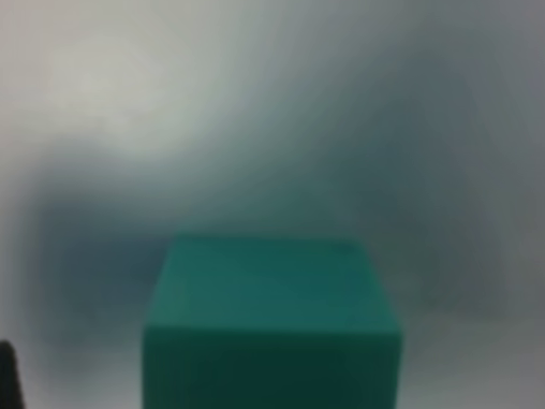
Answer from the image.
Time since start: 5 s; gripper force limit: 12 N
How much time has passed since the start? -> 5 s have passed since the start.
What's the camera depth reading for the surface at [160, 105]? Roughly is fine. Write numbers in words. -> fourteen centimetres
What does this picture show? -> A blurry close-up shows a teal block on a pale grey surface with soft shadows, and a bit of something black at the left edge.
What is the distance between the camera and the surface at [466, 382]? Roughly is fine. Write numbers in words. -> sixteen centimetres
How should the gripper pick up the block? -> Line the jaws up with two opposite sides of the block and close them gently.
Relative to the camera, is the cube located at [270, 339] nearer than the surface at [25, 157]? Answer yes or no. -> yes
